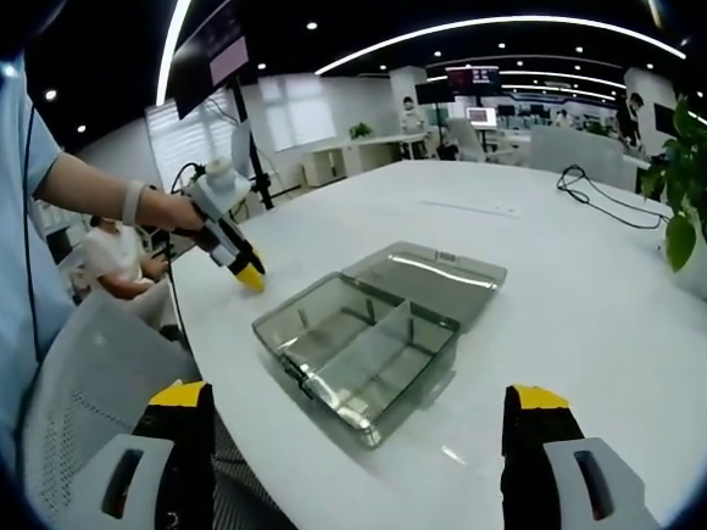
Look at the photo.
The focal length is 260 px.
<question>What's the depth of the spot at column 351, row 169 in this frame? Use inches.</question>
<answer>155.4</answer>
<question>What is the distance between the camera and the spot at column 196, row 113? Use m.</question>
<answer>3.502</answer>
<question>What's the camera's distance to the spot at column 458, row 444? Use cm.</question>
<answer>14.1</answer>
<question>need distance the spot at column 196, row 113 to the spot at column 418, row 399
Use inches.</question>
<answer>208.8</answer>
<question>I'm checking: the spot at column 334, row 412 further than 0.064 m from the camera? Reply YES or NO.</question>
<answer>YES</answer>
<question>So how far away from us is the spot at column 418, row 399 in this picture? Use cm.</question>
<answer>18.2</answer>
